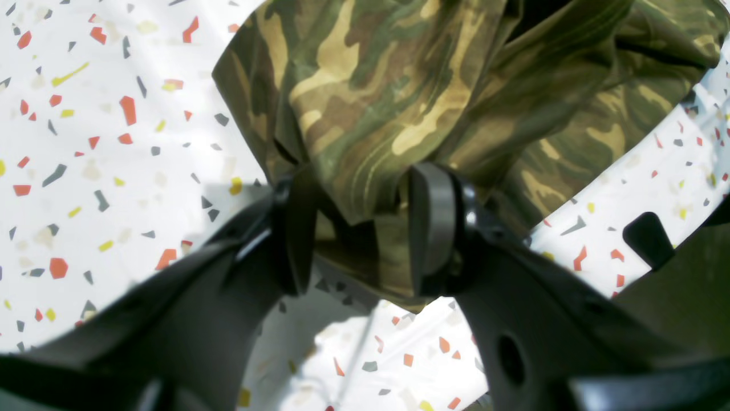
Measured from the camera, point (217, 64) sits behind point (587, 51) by 57 mm.
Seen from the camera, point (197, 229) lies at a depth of 205 mm.
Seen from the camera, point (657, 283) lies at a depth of 234 mm.
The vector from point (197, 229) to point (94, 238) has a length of 63 mm.
